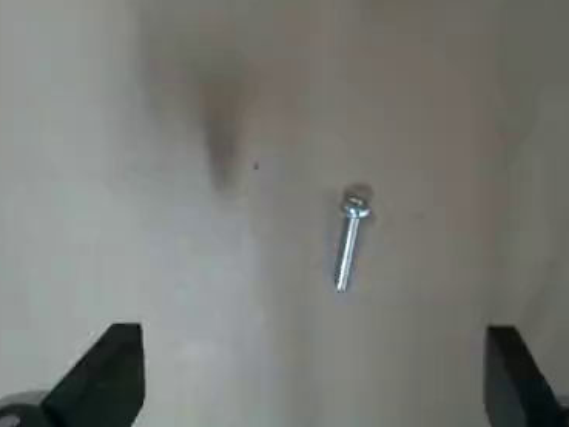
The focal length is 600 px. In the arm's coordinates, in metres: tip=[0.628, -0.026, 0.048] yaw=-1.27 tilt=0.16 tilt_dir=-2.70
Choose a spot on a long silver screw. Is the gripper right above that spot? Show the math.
Long silver screw: pixel (355, 205)
Where the gripper would land: (324, 252)
Error right in the image: about 0.011 m
Error up in the image: about 0.018 m
Image right, in the arm's axes = (cos(yaw), sin(yaw)) = (cos(-1.27), sin(-1.27)) = (0.296, -0.955)
Image up, in the arm's axes = (-sin(yaw), cos(yaw)) = (0.955, 0.296)
Move = error right * image right + error up * image up = 0.011 * (0.296, -0.955) + 0.018 * (0.955, 0.296) = (0.020, -0.005) m
Goal = tip + move = (0.628, -0.026) + (0.020, -0.005) = (0.648, -0.031) m
Length of the move = sqrt(0.020^2 + (-0.005)^2) = 0.021 m
Lined up (within 0.02 m)? 0.021 >= 0.02, so no
